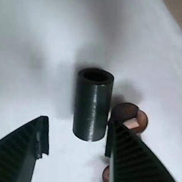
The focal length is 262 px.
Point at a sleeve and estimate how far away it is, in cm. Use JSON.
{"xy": [94, 104], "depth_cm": 11.8}
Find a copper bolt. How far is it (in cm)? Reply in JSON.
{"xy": [128, 116], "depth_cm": 13.2}
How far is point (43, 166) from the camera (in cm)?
16.0
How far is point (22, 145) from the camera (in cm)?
11.0
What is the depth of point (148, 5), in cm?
11.2
